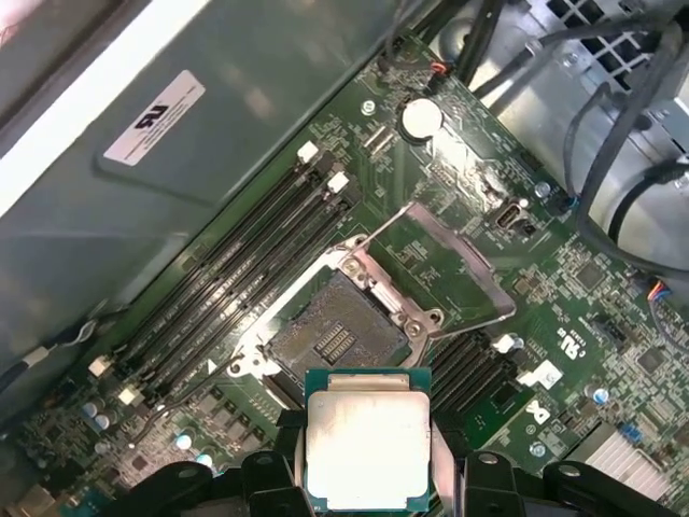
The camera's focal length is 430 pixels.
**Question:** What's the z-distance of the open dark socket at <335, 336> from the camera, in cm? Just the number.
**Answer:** 22.6

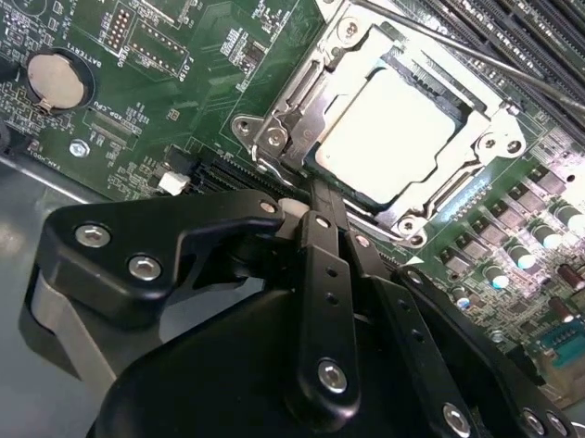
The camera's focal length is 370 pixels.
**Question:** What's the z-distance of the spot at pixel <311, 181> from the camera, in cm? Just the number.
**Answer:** 15.1

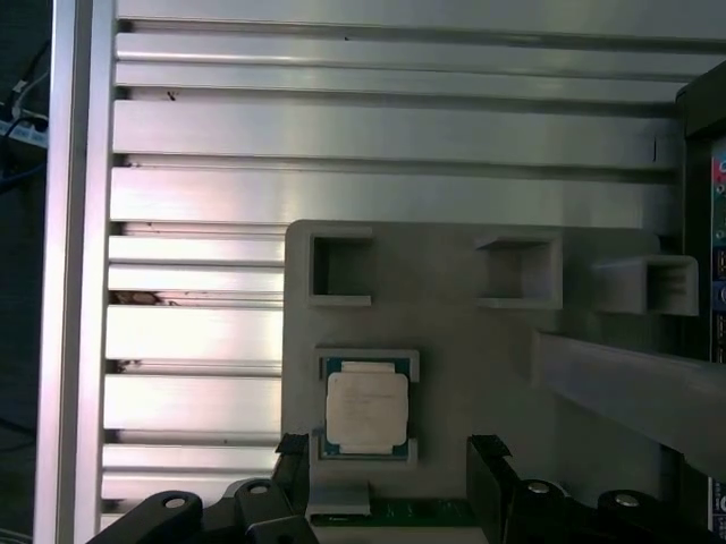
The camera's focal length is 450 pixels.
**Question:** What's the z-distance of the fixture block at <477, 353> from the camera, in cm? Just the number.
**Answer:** 25.4

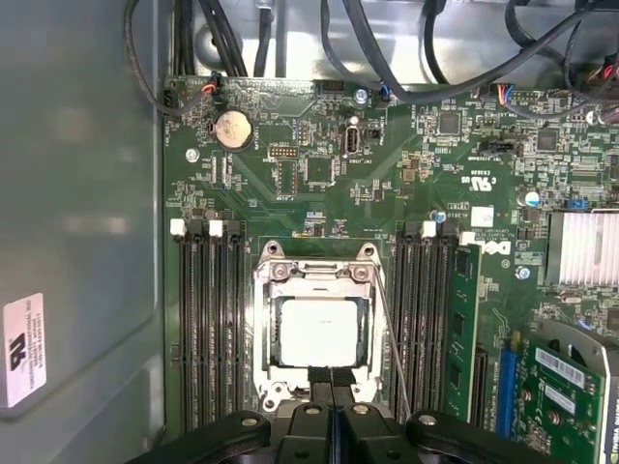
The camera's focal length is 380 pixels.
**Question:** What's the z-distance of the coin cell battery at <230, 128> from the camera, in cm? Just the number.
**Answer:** 21.3

